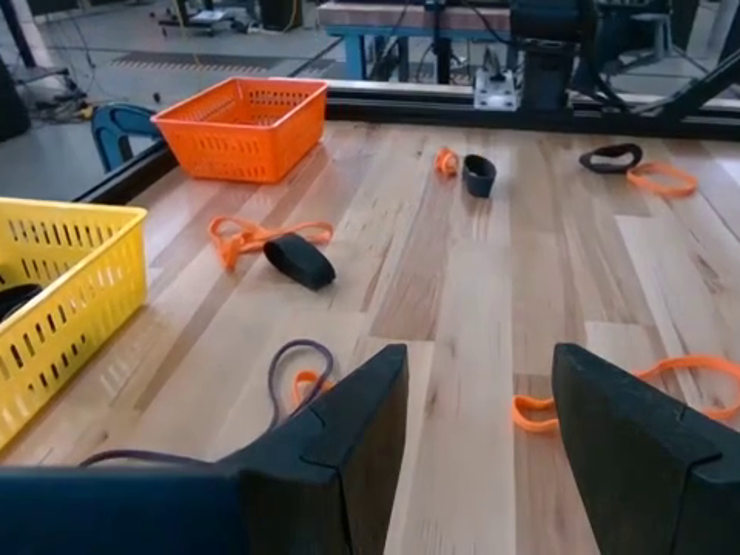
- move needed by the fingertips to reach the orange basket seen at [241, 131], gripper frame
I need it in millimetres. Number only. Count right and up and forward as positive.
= (-180, 31, 341)
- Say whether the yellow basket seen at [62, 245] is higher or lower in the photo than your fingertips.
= Higher.
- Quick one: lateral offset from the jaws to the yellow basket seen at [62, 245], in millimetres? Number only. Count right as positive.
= -241
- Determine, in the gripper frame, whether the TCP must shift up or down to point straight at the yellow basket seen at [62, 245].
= down
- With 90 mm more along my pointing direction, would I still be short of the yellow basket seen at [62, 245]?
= Yes.
